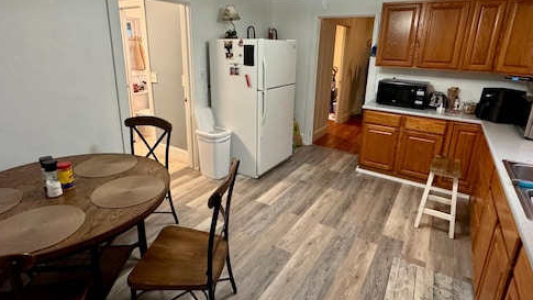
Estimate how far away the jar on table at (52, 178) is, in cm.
147.2
